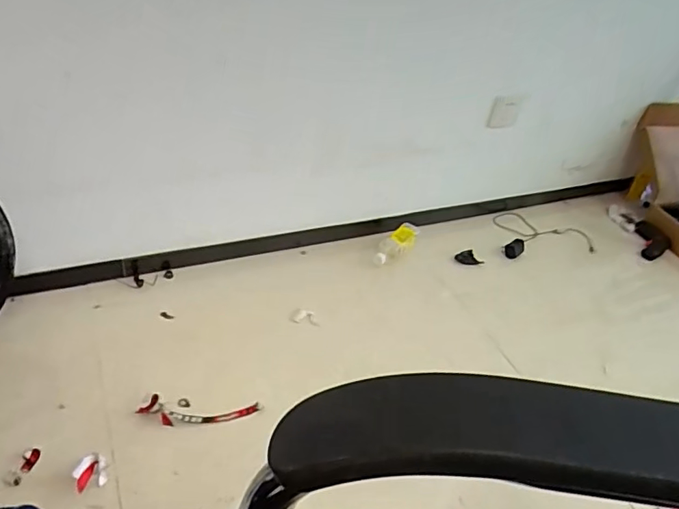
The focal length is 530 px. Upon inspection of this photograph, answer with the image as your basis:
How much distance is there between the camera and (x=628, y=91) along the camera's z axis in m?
1.462

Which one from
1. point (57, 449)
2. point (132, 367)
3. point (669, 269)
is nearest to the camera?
point (57, 449)

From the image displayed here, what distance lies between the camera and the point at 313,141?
1193 millimetres

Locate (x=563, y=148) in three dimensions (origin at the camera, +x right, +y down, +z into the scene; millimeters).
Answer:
(635, -302, 1489)

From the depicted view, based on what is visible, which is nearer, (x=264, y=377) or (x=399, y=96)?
(x=264, y=377)

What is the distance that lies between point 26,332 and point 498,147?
119.8 cm

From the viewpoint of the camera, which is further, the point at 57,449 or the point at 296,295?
the point at 296,295

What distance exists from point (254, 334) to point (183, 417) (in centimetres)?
22.7

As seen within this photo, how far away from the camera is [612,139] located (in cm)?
156.8

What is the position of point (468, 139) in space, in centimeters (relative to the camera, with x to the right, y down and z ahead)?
(33.6, -30.0, 136.7)

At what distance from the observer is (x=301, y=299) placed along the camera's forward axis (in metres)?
1.173

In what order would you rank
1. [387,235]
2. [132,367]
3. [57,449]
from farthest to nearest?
1. [387,235]
2. [132,367]
3. [57,449]

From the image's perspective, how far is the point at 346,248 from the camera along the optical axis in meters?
1.353

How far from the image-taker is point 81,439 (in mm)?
872

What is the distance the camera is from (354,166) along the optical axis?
1285 millimetres

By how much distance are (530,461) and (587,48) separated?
1328 mm

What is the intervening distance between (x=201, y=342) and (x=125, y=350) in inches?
5.64

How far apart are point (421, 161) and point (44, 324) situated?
926mm

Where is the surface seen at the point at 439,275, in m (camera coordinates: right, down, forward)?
(0.252, 0.053, 1.329)

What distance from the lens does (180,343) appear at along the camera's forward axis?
104.0 cm

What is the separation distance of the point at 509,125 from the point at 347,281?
604 mm

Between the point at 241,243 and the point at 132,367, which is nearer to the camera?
the point at 132,367

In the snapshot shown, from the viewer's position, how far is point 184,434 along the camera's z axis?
0.898m
